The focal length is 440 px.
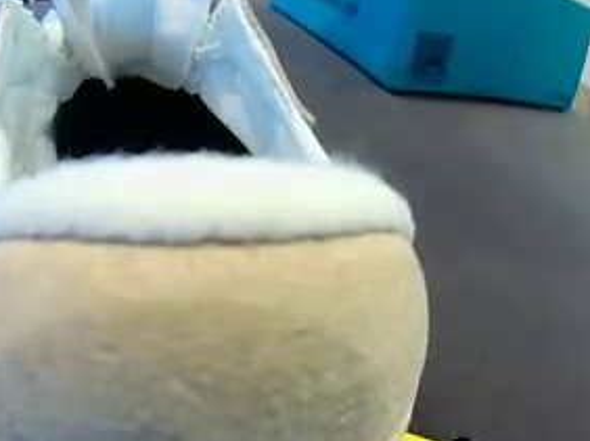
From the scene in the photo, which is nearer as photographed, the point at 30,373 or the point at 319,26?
the point at 30,373

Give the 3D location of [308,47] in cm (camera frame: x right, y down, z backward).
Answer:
(2.3, -19.5, -47.2)

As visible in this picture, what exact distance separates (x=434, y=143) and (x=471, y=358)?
0.189 meters

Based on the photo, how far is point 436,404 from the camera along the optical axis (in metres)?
0.150

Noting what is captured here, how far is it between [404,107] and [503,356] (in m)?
0.244

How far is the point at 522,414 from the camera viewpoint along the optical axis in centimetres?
15.0

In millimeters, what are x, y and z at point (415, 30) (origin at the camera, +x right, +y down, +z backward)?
(113, -165, -354)

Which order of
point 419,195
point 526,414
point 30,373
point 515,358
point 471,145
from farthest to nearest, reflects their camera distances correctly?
1. point 471,145
2. point 419,195
3. point 515,358
4. point 526,414
5. point 30,373

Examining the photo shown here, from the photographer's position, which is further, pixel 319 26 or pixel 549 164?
pixel 319 26

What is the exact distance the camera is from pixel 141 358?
41mm

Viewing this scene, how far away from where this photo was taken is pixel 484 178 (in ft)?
0.957

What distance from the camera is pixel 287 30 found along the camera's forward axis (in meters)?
0.521

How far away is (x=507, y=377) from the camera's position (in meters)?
0.164

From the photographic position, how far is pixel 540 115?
438mm

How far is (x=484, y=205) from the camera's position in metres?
0.263

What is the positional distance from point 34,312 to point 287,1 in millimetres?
619

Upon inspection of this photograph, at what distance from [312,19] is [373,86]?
0.174 meters

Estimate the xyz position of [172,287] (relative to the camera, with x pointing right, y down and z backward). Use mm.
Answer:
(-12, 7, -44)

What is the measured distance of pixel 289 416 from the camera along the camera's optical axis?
0.157ft

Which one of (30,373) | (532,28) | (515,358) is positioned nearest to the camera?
(30,373)

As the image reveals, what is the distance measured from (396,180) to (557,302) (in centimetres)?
12.1

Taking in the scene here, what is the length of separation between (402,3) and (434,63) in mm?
66
